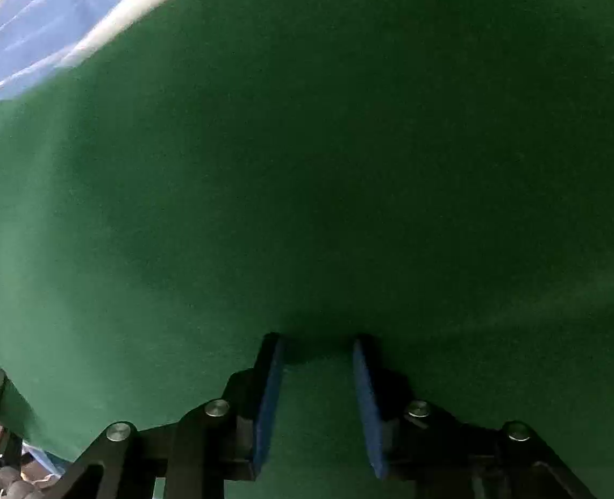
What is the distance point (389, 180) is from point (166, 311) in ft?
0.305

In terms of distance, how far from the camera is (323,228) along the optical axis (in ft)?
0.317

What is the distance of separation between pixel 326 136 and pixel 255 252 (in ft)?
0.136

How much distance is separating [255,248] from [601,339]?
12.4cm

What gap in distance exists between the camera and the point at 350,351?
0.102 meters

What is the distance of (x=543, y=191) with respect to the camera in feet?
0.270

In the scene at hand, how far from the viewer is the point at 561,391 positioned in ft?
0.280

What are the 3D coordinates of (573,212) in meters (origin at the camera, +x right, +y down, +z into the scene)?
(0.084, -0.013, 0.080)

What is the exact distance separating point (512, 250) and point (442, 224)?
0.075 ft

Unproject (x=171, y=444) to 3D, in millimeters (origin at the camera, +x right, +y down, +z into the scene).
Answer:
(-30, 42, 59)

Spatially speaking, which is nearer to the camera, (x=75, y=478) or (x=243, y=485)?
(x=75, y=478)

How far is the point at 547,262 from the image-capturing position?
8.1 cm

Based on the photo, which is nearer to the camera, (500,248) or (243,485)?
(500,248)

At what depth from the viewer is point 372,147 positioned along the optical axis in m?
0.089

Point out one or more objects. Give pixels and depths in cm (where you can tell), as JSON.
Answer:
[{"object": "bedsheet", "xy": [27, 30]}, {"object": "green jacket", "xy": [349, 137], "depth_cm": 9.1}]

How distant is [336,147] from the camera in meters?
0.092

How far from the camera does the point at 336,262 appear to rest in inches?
3.83

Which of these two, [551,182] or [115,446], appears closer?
[115,446]
